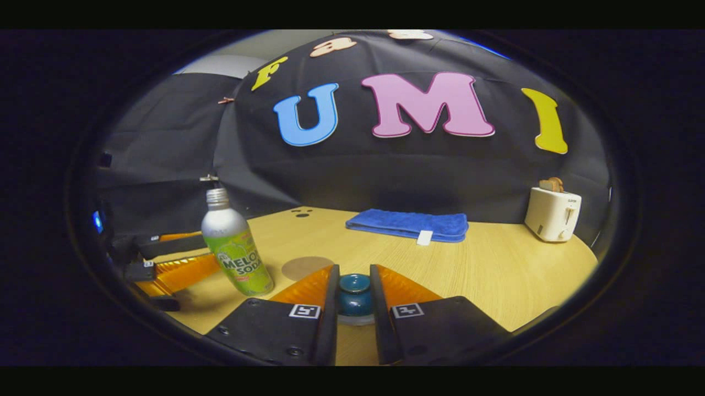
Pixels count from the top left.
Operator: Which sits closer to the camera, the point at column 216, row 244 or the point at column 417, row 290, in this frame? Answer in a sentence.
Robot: Comparing the point at column 216, row 244 and the point at column 417, row 290, the smaller distance from the camera belongs to the point at column 417, row 290.
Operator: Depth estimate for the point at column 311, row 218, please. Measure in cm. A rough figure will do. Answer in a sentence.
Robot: Along the camera's viewing axis, the point at column 311, row 218 is 60cm out.
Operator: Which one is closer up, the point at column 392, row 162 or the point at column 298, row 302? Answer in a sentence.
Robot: From the camera's viewpoint, the closer of the point at column 392, row 162 and the point at column 298, row 302 is the point at column 298, row 302.
